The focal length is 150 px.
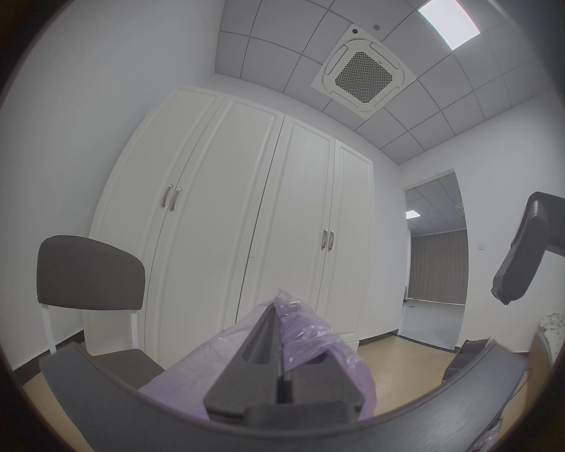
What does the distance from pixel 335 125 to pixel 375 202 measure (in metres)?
1.22

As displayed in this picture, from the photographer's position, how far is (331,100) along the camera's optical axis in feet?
5.12

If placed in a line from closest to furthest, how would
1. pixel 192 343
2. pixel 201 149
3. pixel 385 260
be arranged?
pixel 192 343 → pixel 201 149 → pixel 385 260

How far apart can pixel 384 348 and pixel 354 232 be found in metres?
1.70

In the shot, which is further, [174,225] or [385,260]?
[385,260]

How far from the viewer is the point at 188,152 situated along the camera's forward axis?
0.62 meters

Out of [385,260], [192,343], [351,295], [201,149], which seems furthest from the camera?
[385,260]

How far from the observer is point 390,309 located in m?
1.69

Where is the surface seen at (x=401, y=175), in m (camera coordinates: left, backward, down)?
(-2.173, -2.244, -0.922)

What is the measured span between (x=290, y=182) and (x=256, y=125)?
40.0 cm

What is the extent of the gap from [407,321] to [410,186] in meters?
2.76

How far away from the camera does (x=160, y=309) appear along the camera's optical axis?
486mm

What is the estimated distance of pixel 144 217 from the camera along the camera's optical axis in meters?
0.52

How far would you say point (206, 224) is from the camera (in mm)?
613

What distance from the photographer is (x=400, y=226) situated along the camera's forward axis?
6.613 ft

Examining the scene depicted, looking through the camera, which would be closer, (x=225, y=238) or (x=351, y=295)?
(x=225, y=238)

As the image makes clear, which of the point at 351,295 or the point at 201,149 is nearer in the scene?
the point at 201,149

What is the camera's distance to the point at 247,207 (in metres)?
0.69

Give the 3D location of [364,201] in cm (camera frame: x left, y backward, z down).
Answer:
(-56.6, -96.7, -17.2)

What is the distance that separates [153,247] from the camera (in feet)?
1.70

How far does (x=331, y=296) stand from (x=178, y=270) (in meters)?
0.76

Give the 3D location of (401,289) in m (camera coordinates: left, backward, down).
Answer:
(-1.806, -1.838, 0.956)

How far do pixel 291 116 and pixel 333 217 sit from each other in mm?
1458
